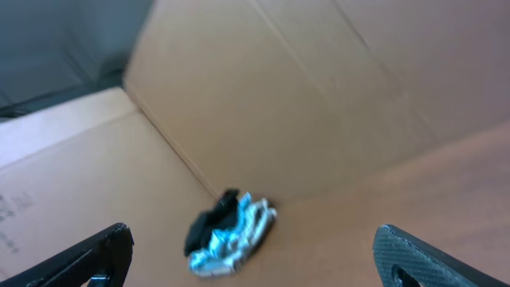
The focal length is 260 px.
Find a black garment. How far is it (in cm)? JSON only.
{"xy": [218, 218], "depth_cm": 78.8}
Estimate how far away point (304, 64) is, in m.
0.623
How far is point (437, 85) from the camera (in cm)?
50.3
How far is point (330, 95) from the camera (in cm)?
62.6
